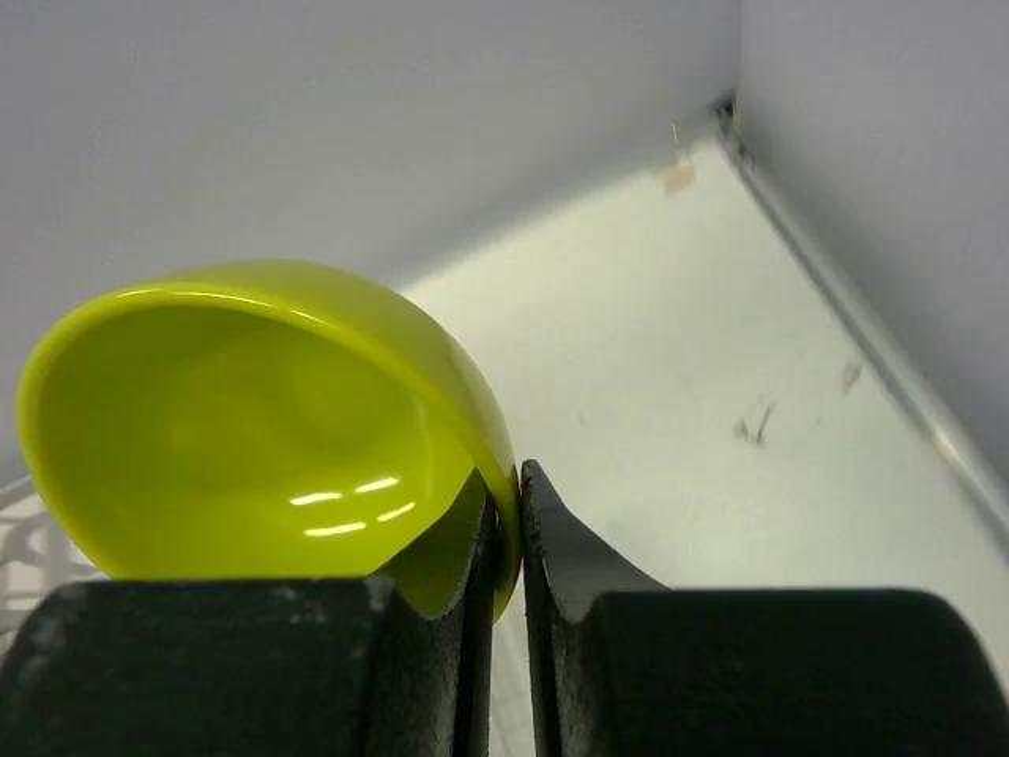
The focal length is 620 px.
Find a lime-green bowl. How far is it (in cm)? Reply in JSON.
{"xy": [264, 417], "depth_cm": 17.1}
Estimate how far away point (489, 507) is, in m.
0.117
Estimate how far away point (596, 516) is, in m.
0.494
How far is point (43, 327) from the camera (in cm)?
51.5
